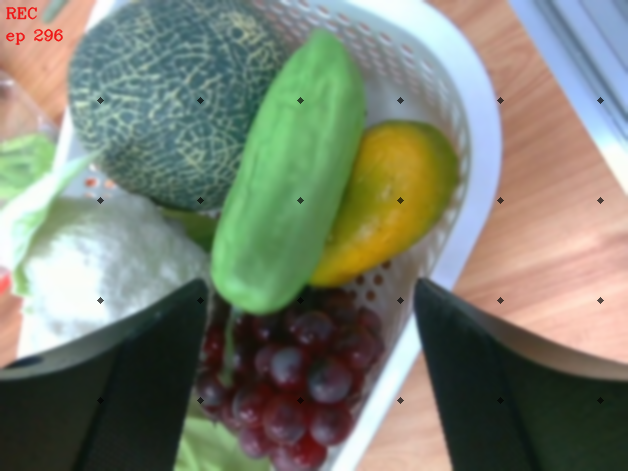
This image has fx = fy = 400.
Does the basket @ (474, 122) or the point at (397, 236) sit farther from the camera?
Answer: the point at (397, 236)
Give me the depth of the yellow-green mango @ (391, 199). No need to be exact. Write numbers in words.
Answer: one hundred eighty millimetres
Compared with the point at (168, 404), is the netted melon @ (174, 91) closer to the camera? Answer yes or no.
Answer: no
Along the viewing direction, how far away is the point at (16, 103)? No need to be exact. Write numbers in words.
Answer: three hundred seventy-seven millimetres
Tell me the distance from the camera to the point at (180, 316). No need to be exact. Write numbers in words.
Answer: one hundred eighteen millimetres
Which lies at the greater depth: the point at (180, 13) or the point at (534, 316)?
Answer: the point at (534, 316)
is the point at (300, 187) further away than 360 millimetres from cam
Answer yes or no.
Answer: no
